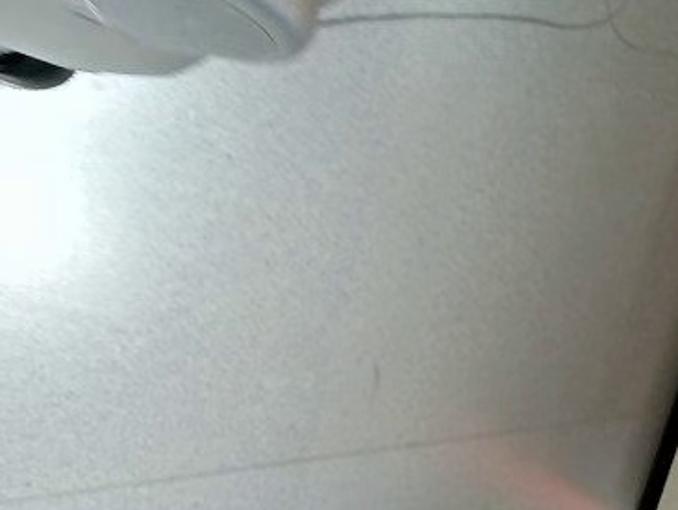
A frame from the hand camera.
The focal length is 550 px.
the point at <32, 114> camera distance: 0.397 m.
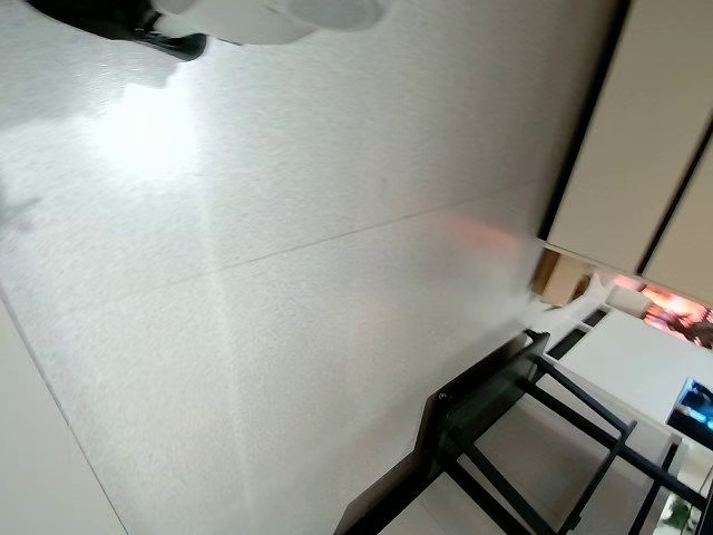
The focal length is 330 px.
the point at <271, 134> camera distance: 0.486 m.
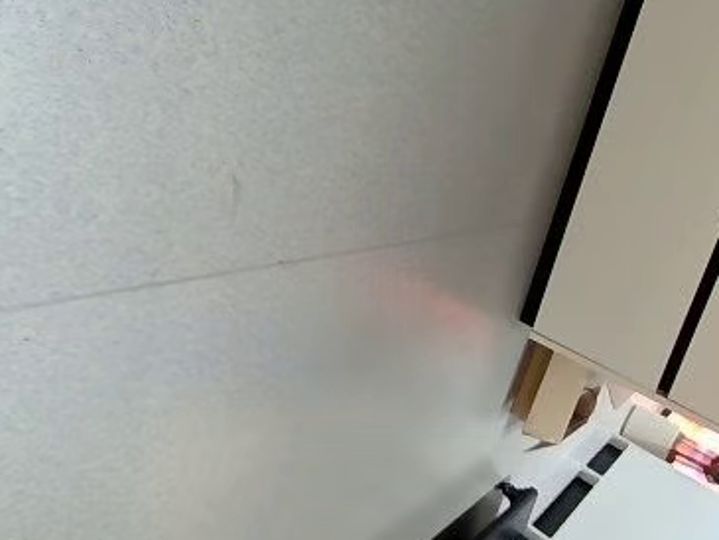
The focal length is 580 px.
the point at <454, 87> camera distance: 0.757 m.
